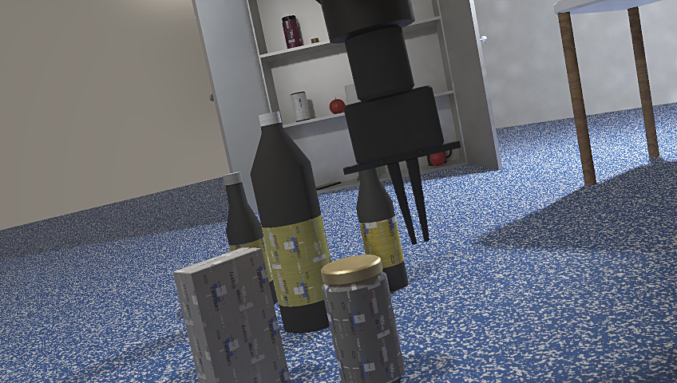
Input: Can you tell me which is farther away, pixel [351, 28] or the bottle at [380, 227]?
Output: the bottle at [380, 227]
Input: I want to know how far pixel [334, 218] is from the bottle at [380, 227]. Use cm.
Output: approximately 89.4 centimetres
Input: Tell me the distance between the camera and the box at [232, 319]. Use cm.
Output: approximately 65.7 centimetres
Input: Along the optical axis, what's the offset from pixel [207, 369] to pixel [276, 232], in cm?
Output: approximately 20.6 centimetres
